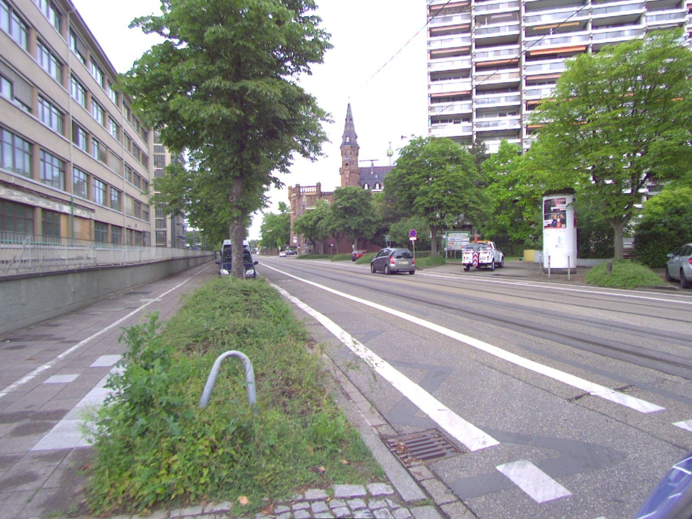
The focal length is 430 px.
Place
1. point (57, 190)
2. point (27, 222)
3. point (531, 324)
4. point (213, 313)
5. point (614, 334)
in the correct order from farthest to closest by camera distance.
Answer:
point (57, 190) → point (27, 222) → point (531, 324) → point (614, 334) → point (213, 313)

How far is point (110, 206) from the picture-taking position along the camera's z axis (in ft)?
168

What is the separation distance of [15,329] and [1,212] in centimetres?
2762

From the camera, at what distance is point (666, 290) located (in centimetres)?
1378

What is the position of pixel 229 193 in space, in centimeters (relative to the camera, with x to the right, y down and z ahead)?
(-338, -187, 1247)

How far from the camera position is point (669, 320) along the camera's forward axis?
7.89m

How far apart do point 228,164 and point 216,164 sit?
0.81m

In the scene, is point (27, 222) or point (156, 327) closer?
point (156, 327)

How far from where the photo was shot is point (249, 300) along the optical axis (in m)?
7.65

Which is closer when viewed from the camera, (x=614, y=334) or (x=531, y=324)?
(x=614, y=334)

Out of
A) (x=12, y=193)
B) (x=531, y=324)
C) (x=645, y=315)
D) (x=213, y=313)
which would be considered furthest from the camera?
(x=12, y=193)

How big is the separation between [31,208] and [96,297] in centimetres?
2245

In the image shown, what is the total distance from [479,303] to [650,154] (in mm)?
15470

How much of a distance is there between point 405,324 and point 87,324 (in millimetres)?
6239

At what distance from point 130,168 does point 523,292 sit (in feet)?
187

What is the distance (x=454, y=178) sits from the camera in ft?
108

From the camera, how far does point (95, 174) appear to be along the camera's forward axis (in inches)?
1646

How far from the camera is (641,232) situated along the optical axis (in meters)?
22.6

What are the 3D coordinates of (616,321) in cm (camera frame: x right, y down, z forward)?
(495, 109, 792)

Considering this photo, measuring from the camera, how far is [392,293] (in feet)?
45.7

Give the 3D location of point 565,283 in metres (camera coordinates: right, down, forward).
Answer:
(8.43, 0.90, 16.63)

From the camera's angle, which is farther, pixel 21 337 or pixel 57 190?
pixel 57 190

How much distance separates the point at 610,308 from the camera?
969 centimetres
